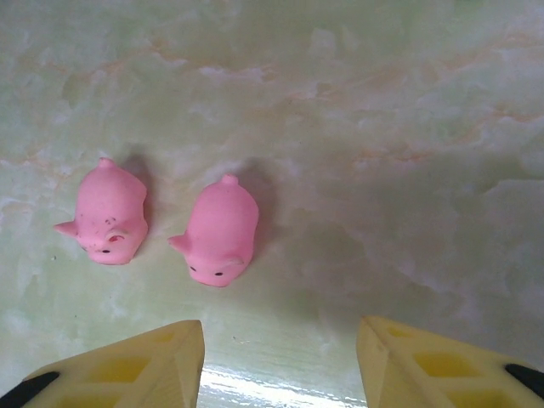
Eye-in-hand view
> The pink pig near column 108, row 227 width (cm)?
3.5
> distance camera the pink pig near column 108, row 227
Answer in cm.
14.7
